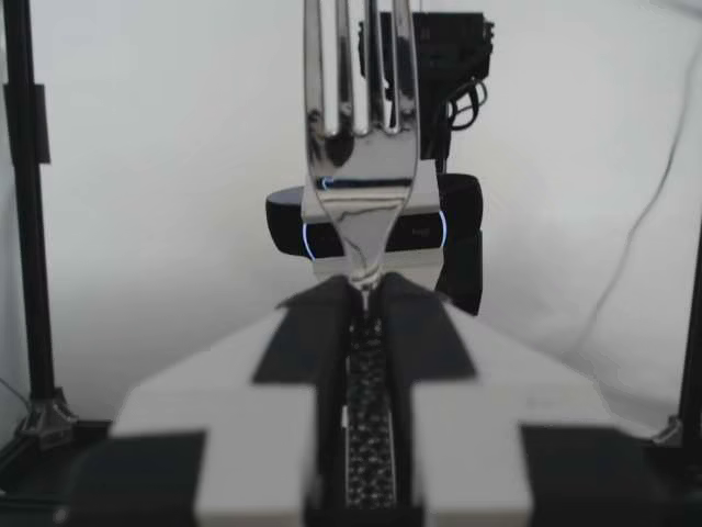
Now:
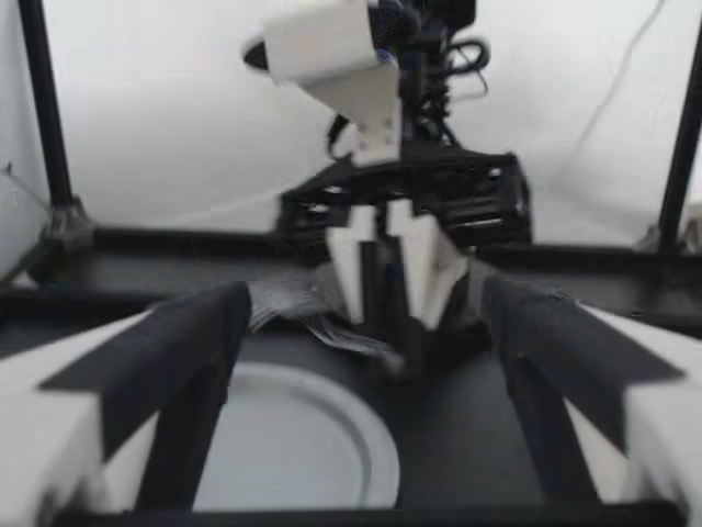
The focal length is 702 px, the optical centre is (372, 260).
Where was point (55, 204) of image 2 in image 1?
[35, 397]
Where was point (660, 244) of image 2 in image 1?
[683, 436]
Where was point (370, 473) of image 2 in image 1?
out of view
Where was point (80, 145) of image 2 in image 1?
[68, 333]
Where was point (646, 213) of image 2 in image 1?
[664, 402]
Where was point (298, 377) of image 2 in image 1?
out of view
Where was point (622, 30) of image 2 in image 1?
[623, 215]
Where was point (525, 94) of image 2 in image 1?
[529, 278]
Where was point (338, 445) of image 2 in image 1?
out of view
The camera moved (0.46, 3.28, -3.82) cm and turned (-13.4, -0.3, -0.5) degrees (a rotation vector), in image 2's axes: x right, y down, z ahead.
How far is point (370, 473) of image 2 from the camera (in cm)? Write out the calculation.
In image 1: out of view, so can't triangulate
Estimated depth ≈ 51.0 cm
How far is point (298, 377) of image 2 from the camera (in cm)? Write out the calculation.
In image 1: out of view, so can't triangulate
Estimated depth ≈ 62.1 cm
